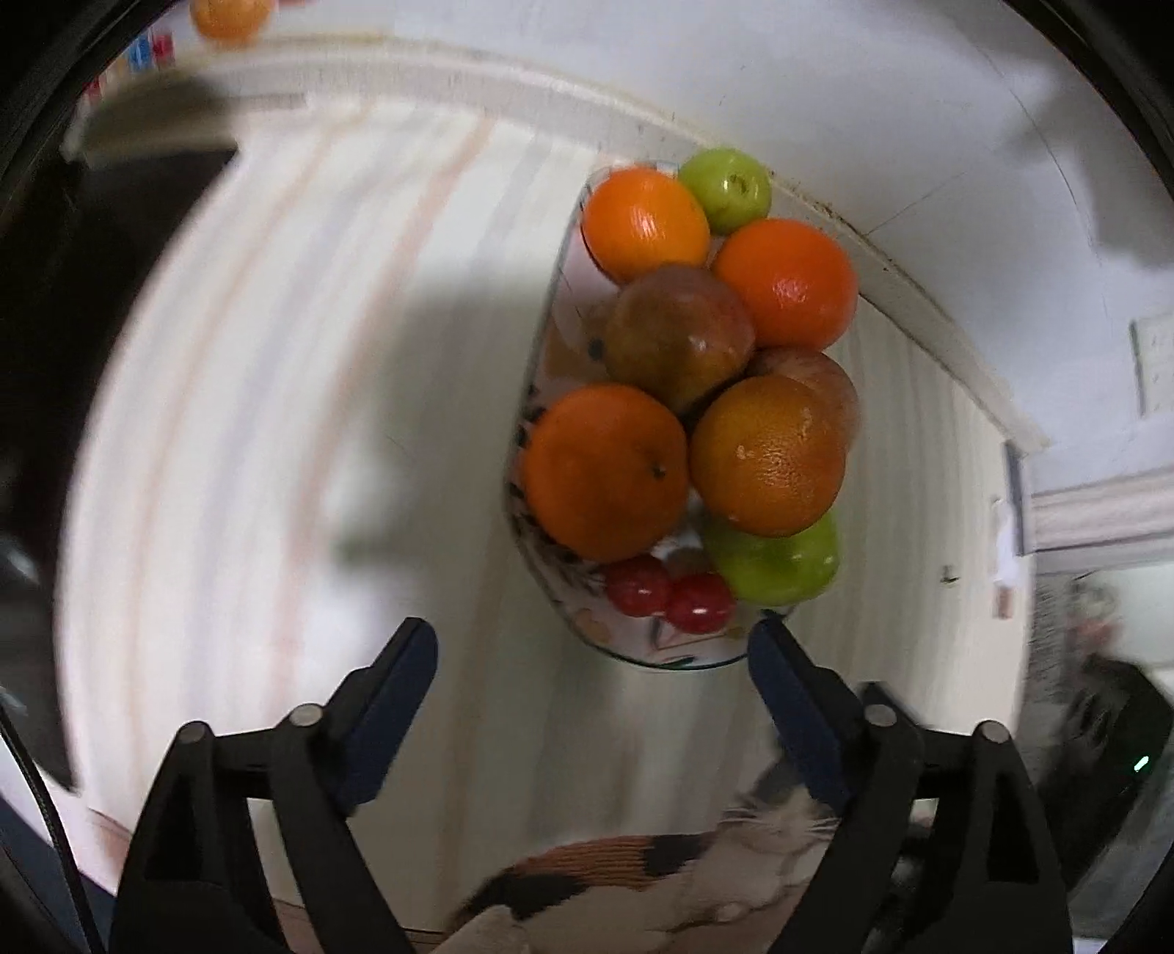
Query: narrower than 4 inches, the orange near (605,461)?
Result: Yes
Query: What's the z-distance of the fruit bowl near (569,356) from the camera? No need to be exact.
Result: 8 inches
